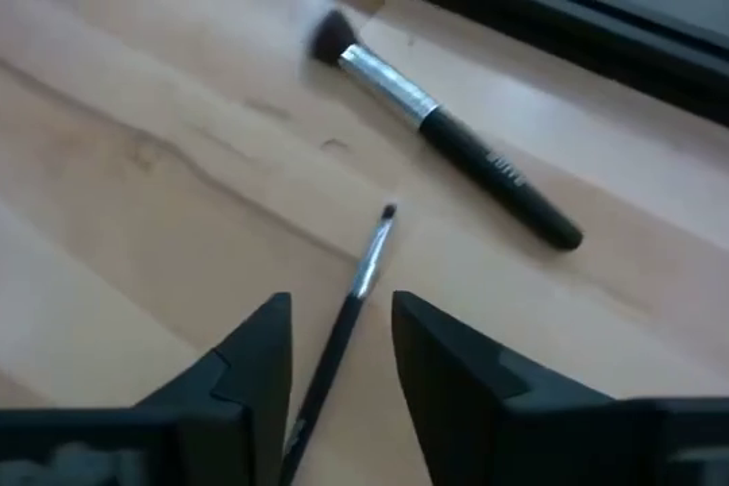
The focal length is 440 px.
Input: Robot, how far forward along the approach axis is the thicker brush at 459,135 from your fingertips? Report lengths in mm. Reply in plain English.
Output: About 72 millimetres, forward only.
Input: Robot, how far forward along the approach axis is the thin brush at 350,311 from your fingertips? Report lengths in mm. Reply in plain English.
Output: About 34 millimetres, forward only.
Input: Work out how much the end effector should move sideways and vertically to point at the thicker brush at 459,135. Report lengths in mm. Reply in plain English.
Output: Move 46 millimetres to the right and 34 millimetres up to align with the thicker brush at 459,135.
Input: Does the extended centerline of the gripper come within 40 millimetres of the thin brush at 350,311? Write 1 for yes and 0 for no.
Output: 1
